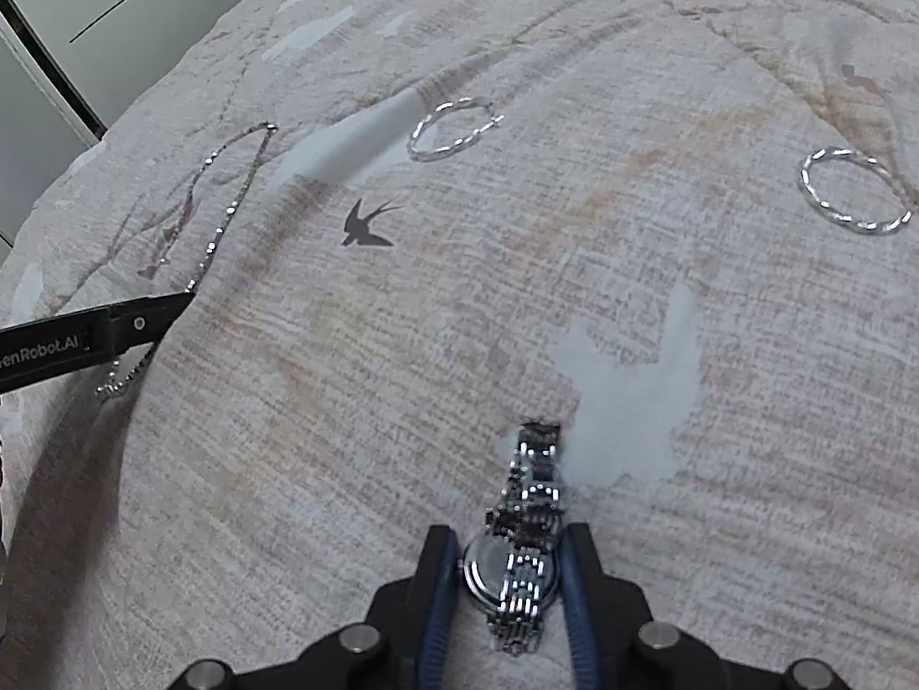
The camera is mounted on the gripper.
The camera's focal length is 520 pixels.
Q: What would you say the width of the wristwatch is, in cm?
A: Maybe 1.7 cm.
